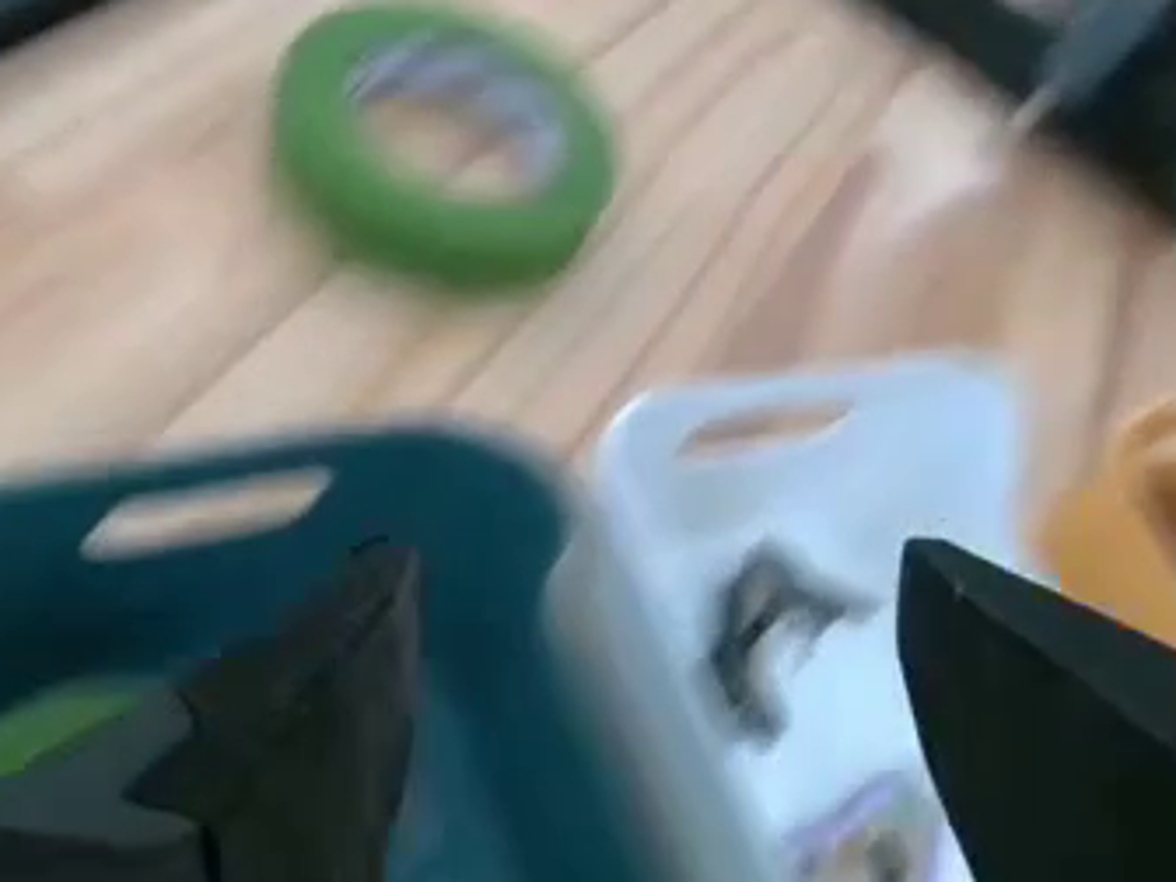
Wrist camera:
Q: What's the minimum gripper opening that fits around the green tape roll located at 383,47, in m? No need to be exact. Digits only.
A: 0.12
